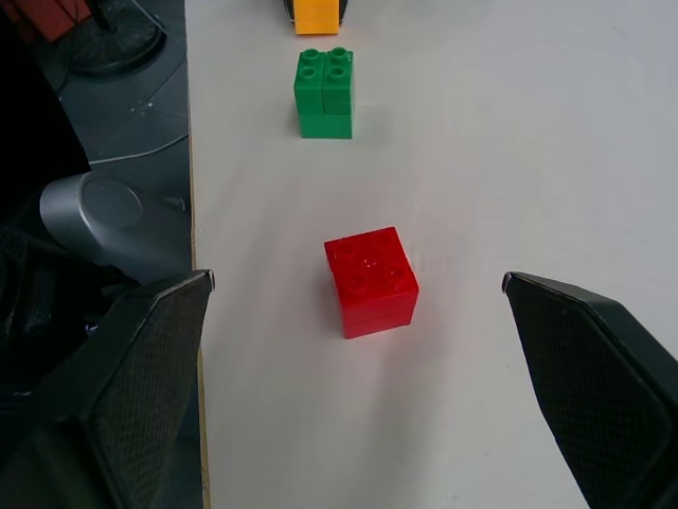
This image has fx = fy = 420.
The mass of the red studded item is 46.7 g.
Input: Which is the more distant of the spot at pixel (299, 315) and the red brick at (370, 280)?
Output: the spot at pixel (299, 315)
Input: How far away from the viewer does the spot at pixel (207, 437) sit?
Output: 6.6 inches
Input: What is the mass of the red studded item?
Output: The mass of the red studded item is 46.7 g.
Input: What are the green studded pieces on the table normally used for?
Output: They are normally used for building toy structures by being joined together.
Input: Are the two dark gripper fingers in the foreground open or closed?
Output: The gripper fingers are open.
Input: Please report the distance between the lens and the spot at pixel (384, 248).
Output: 6.5 inches
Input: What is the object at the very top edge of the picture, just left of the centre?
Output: An orange block
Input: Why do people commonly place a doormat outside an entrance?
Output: People commonly place a doormat there so that visitors can wipe dirt from their shoes before entering.
